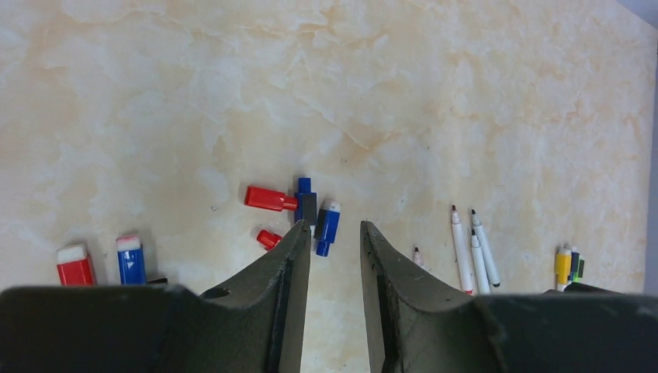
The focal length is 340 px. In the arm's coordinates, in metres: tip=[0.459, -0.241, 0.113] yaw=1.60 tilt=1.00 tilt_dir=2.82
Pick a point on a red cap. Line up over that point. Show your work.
Red cap: at (264, 198)
Where the gripper would land: (271, 220)
Gap right in the picture ~ -0.010 m
Gap up in the picture ~ 0.014 m
Picture right, in the arm's axes = (cos(yaw), sin(yaw)) = (cos(1.60), sin(1.60)) = (-0.029, 1.000)
Picture up, in the arm's axes = (-sin(yaw), cos(yaw)) = (-1.000, -0.029)
Move = gap right * picture right + gap up * picture up = -0.010 * (-0.029, 1.000) + 0.014 * (-1.000, -0.029) = (-0.014, -0.010) m
Goal = tip + move = (0.459, -0.241) + (-0.014, -0.010) = (0.445, -0.251) m
Length of the move = sqrt((-0.014)**2 + (-0.010)**2) = 0.017 m
Lined up to begin with (within 0.02 m)? 0.017 < 0.02, so yes
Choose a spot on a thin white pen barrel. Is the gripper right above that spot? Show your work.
Thin white pen barrel: at (490, 264)
Where the gripper would land: (271, 220)
Gap right in the picture ~ 0.230 m
Gap up in the picture ~ -0.051 m
Picture right, in the arm's axes = (cos(yaw), sin(yaw)) = (cos(1.60), sin(1.60)) = (-0.029, 1.000)
Picture up, in the arm's axes = (-sin(yaw), cos(yaw)) = (-1.000, -0.029)
Move = gap right * picture right + gap up * picture up = 0.230 * (-0.029, 1.000) + (-0.051) * (-1.000, -0.029) = (0.044, 0.231) m
Goal = tip + move = (0.459, -0.241) + (0.044, 0.231) = (0.503, -0.010) m
Length of the move = sqrt(0.044**2 + 0.231**2) = 0.235 m
Lined up (within 0.02 m)? 0.235 >= 0.02, so no
